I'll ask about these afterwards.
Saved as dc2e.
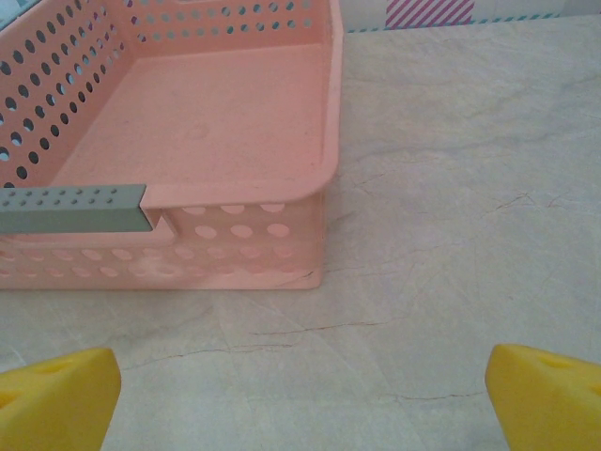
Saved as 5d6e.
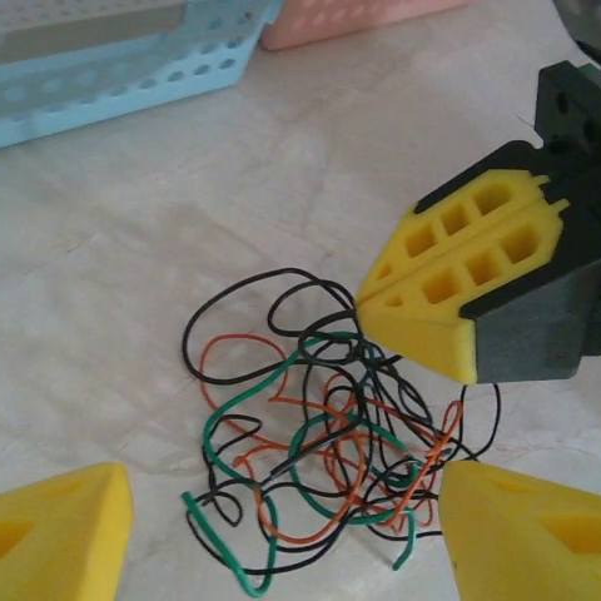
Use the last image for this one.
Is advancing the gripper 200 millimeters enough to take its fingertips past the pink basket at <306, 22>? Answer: nope
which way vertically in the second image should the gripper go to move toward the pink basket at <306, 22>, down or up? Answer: up
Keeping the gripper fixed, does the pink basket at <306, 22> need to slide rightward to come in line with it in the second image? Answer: nope
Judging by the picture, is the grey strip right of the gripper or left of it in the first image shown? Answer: left
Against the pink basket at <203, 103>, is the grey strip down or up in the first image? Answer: down
